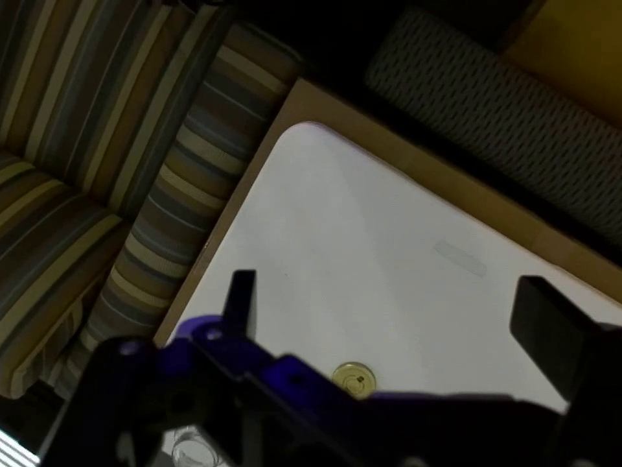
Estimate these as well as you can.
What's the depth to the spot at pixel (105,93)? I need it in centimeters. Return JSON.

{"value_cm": 92.1}

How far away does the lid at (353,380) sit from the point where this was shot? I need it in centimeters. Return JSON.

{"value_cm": 72.0}

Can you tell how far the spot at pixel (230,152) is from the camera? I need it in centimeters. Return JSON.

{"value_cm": 72.1}

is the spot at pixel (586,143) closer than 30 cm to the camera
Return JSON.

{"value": false}

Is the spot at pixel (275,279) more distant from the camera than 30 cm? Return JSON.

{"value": true}

